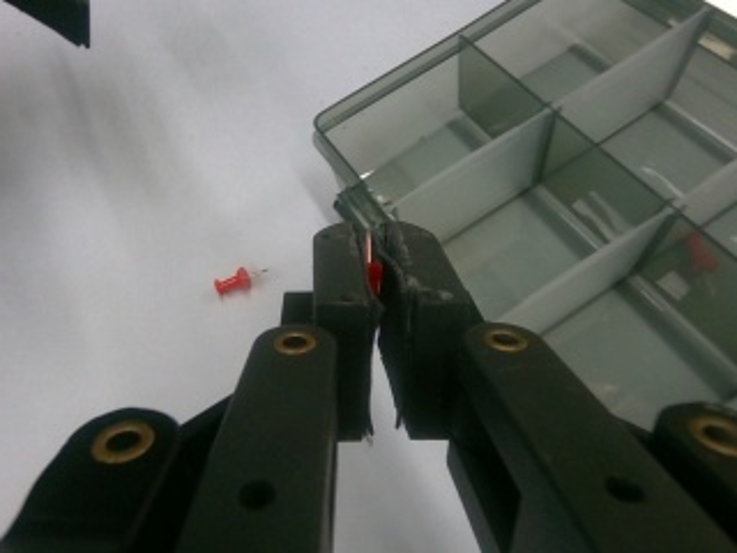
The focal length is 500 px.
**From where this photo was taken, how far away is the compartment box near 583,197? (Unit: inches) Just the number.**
7.0

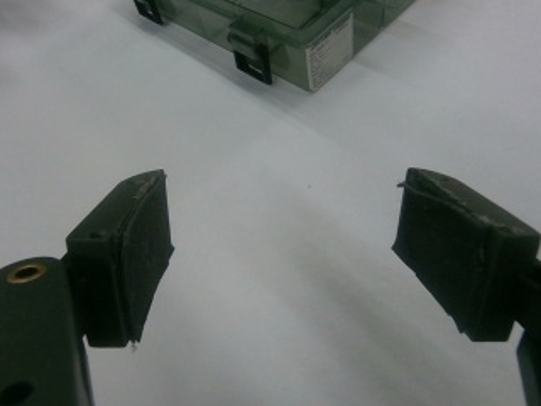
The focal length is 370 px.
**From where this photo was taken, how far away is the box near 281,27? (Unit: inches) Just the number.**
7.0

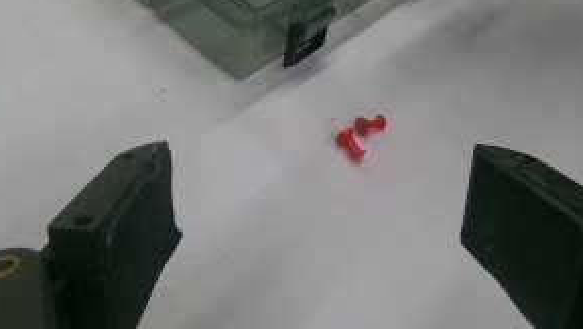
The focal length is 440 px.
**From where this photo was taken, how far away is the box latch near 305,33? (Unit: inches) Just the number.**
7.9

